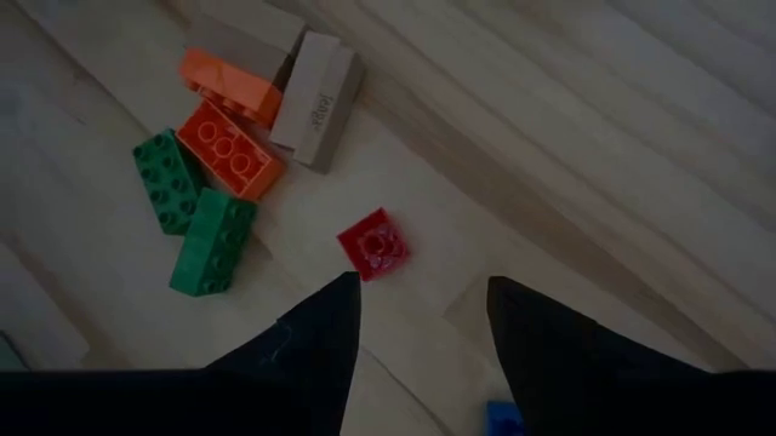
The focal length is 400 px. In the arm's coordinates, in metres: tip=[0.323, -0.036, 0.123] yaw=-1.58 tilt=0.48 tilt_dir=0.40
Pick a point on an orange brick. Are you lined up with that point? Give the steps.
Orange brick: at (233, 89)
Going straight down, the gripper lands at: (454, 267)
Offset right in the image ≈ -0.130 m
Offset up in the image ≈ 0.109 m
Image right, in the arm's axes = (cos(yaw), sin(yaw)) = (cos(-1.58), sin(-1.58)) = (-0.009, -1.000)
Image up, in the arm's axes = (-sin(yaw), cos(yaw)) = (1.000, -0.009)
Move = offset right × image right + offset up × image up = -0.130 × (-0.009, -1.000) + 0.109 × (1.000, -0.009) = (0.110, 0.129) m
Target = tip + move = (0.323, -0.036) + (0.110, 0.129) = (0.433, 0.093) m
Distance to move = √(0.110² + 0.129²) = 0.170 m
Lined up (within 0.02 m)? 0.170 ≥ 0.02, so no
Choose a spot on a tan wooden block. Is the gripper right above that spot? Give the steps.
Tan wooden block: at (222, 40)
Going straight down, the gripper lands at: (454, 267)
Offset right in the image ≈ -0.150 m
Offset up in the image ≈ 0.152 m
Image right, in the arm's axes = (cos(yaw), sin(yaw)) = (cos(-1.58), sin(-1.58)) = (-0.009, -1.000)
Image up, in the arm's axes = (-sin(yaw), cos(yaw)) = (1.000, -0.009)
Move = offset right × image right + offset up × image up = -0.150 × (-0.009, -1.000) + 0.152 × (1.000, -0.009) = (0.153, 0.149) m
Target = tip + move = (0.323, -0.036) + (0.153, 0.149) = (0.476, 0.113) m
Distance to move = √(0.153² + 0.149²) = 0.214 m
Lined up (within 0.02 m)? 0.214 ≥ 0.02, so no
